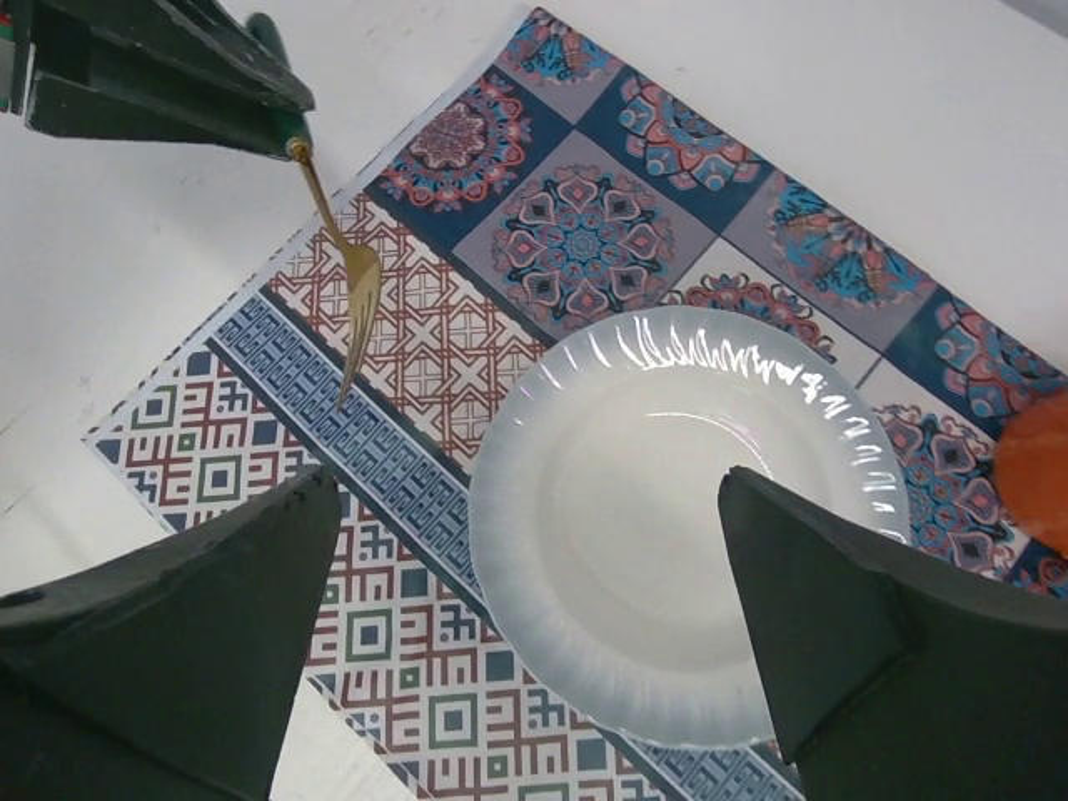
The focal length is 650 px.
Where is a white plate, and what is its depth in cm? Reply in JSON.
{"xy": [603, 566], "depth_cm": 33.5}
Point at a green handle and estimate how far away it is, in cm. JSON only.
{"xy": [291, 124], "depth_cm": 23.2}
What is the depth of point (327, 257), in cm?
39.7
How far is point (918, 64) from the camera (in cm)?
41.4
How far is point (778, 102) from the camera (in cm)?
41.0
